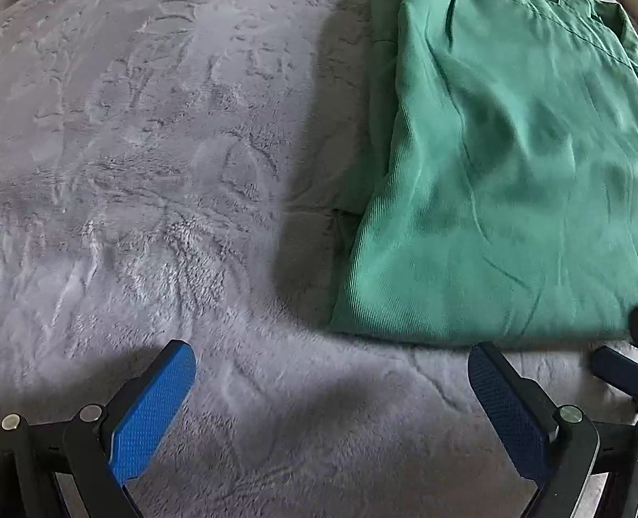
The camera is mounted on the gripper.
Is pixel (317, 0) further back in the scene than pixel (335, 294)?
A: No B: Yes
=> B
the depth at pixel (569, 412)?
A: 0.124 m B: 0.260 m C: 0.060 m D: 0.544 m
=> C
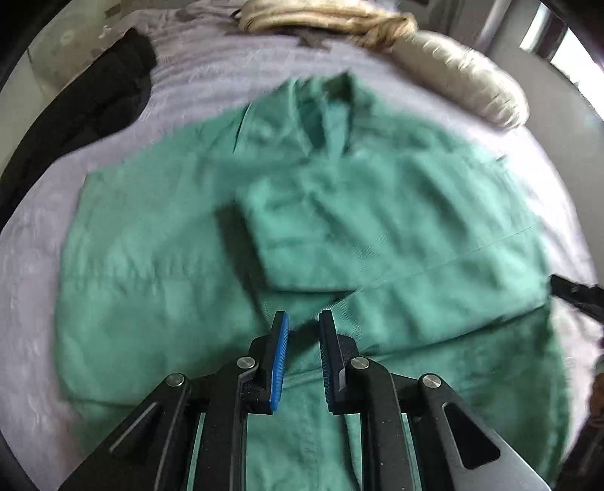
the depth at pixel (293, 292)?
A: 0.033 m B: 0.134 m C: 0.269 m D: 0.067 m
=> B
